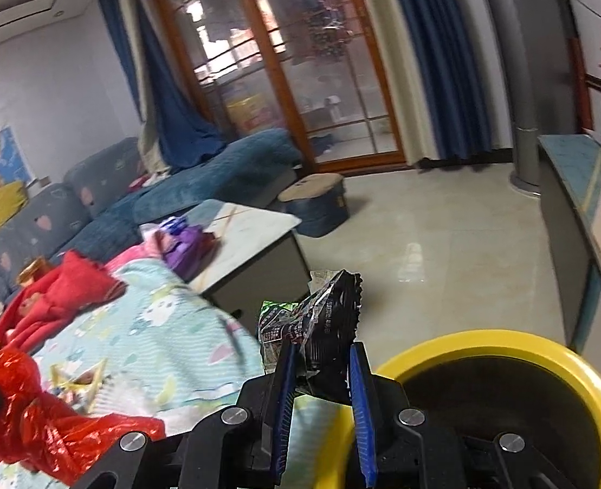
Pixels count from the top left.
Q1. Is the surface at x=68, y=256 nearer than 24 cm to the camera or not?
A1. No.

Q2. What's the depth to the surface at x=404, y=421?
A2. Depth: 7.0 cm.

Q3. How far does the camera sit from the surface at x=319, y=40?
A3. I'd estimate 201.3 cm.

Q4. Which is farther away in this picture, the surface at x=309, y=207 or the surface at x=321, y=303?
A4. The farther one is the surface at x=309, y=207.

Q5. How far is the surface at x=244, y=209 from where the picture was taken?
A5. It's 114.0 cm away.

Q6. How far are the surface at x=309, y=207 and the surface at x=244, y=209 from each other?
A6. Approximately 51.7 cm.

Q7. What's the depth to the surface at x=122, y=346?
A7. That's 41.2 cm.

